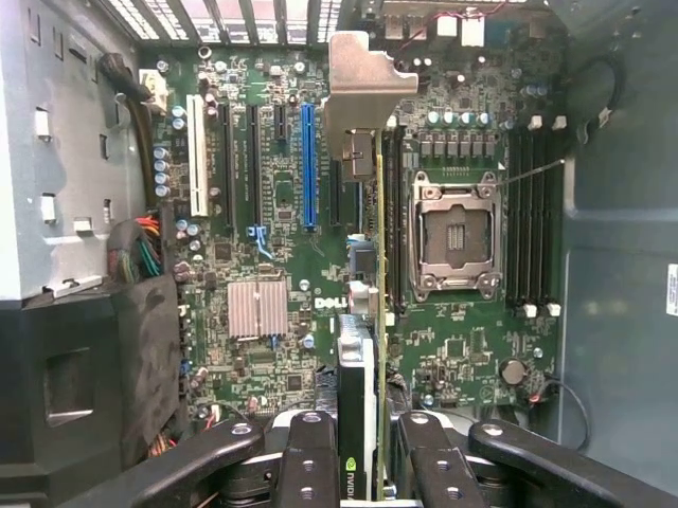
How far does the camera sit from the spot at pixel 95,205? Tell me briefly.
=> Close to 237 mm.
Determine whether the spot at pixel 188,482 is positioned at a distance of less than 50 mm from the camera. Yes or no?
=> No
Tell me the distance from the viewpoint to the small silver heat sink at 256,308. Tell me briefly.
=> Roughly 321 mm from the viewpoint.
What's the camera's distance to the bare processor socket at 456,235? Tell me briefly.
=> About 333 mm.
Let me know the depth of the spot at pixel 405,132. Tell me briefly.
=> About 315 mm from the camera.
